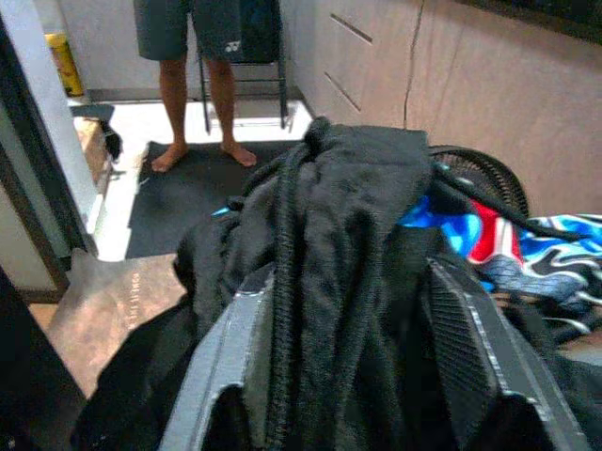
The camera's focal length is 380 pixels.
what is distance of the black garment at column 330, row 243 to the camera
Answer in mm. Just the number. 101
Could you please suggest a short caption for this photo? Gripper holding up dark fabric indoors
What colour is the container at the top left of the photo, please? The container is yellow.
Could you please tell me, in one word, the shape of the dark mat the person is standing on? Rectangular
Compare the depth of the spot at pixel column 284, row 437 and the spot at pixel column 287, row 203. Which is farther? spot at pixel column 287, row 203
